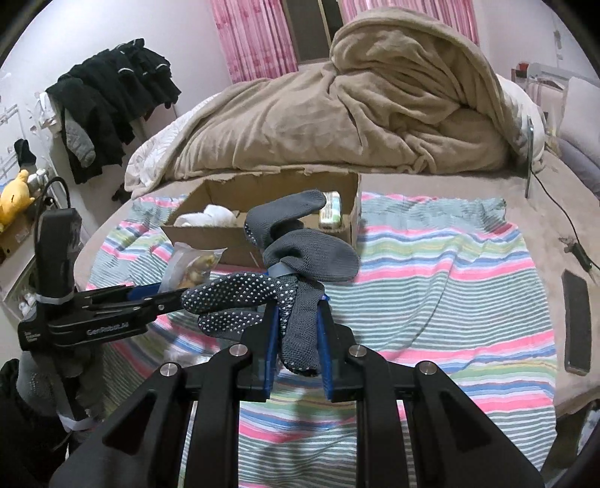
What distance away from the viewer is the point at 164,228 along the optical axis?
0.920 feet

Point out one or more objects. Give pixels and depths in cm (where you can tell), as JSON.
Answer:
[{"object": "box", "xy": [210, 235], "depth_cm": 25.7}, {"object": "phone", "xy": [577, 323]}, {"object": "striped cloth", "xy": [449, 282], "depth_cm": 20.3}, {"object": "beige blanket", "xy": [337, 113], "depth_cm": 44.5}]

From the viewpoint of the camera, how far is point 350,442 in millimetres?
112

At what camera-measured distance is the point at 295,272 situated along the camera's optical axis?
0.389 feet

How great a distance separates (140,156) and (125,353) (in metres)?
0.839

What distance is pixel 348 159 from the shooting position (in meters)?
0.476

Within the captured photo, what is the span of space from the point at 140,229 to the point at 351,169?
49.2 cm

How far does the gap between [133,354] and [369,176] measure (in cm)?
52.0

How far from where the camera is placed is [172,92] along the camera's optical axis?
137.4cm

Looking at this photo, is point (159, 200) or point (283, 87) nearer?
point (159, 200)

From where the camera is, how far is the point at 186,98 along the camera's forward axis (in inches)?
73.29

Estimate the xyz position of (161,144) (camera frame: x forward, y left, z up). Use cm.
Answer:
(68.8, 50.3, 37.6)

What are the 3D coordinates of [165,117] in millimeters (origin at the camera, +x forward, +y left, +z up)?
(1564, 1163, 1137)

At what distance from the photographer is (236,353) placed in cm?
7.3

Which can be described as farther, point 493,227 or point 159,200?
point 159,200

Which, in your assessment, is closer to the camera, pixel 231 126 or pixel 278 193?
pixel 278 193

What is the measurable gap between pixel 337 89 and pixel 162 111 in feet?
6.023
